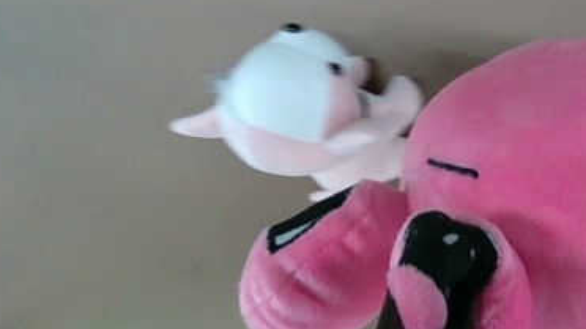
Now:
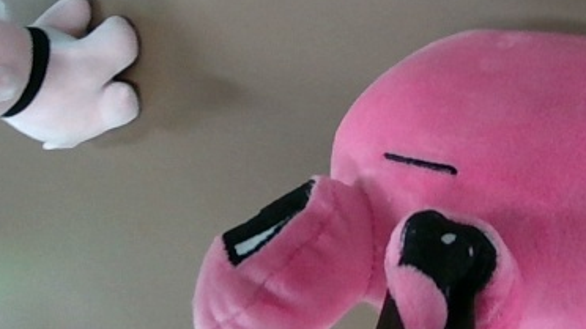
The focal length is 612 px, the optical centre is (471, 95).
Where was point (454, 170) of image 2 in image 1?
moved
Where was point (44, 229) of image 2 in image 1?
hidden
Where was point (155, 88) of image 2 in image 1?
hidden
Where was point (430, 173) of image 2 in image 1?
moved
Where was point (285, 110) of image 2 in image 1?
out of view
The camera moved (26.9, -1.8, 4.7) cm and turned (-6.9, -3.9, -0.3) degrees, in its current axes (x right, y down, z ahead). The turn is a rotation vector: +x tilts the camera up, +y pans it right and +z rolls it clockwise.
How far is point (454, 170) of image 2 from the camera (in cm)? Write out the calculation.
Match in image 1: it moved, so can't triangulate
Depth by eye ≈ 20.4 cm
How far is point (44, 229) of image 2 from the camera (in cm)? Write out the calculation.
Match in image 1: hidden, so can't triangulate
Depth by eye ≈ 63.6 cm
